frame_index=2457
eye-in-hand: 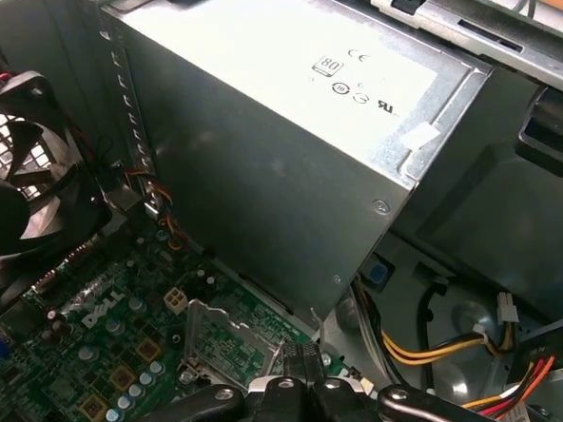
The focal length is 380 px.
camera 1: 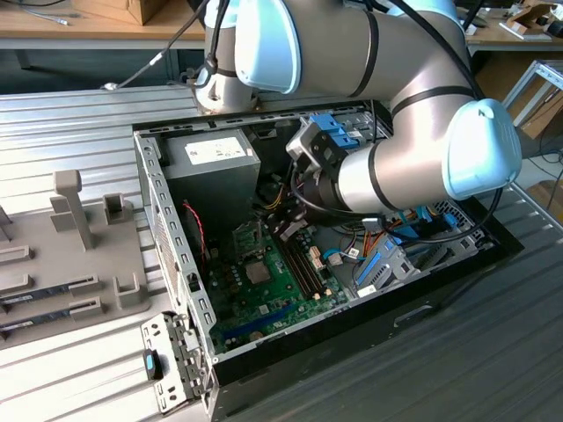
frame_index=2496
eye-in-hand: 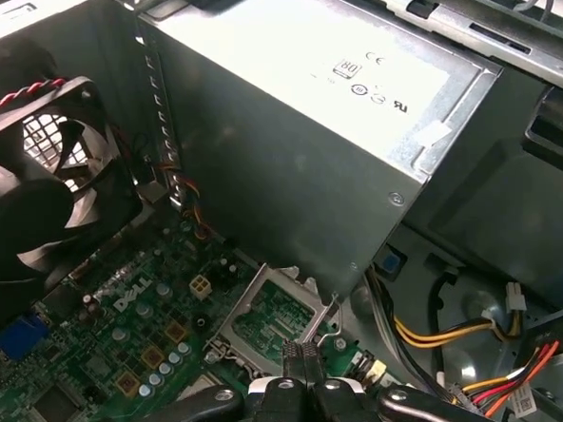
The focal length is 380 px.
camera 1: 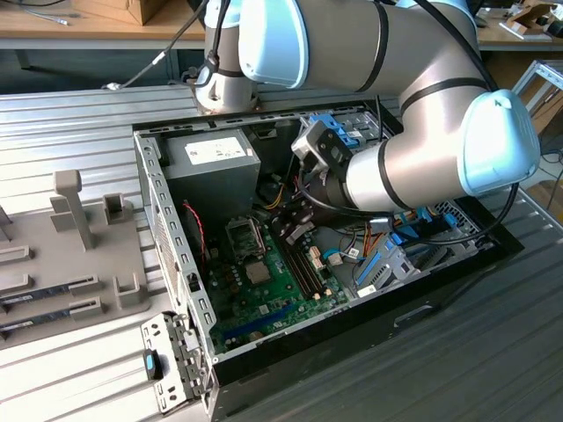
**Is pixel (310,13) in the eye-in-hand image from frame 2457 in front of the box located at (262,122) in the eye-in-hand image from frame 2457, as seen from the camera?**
no

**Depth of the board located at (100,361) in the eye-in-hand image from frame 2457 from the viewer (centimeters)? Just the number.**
20.6

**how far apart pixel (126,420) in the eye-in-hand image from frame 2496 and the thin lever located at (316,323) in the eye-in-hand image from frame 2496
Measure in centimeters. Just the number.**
11.6

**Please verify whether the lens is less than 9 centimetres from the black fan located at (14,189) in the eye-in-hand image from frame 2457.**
no

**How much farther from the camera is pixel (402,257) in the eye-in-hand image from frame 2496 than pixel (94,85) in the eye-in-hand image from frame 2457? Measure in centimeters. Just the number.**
9.8

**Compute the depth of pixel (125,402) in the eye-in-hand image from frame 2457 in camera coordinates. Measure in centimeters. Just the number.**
18.9

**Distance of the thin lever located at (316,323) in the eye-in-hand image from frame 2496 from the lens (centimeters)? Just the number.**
21.7

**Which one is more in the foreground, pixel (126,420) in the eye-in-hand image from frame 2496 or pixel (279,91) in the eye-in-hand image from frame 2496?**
pixel (279,91) in the eye-in-hand image from frame 2496

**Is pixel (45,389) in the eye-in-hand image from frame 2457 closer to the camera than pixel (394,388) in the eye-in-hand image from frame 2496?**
no

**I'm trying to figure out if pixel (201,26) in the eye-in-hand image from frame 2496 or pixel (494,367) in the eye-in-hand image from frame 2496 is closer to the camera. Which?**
pixel (201,26) in the eye-in-hand image from frame 2496

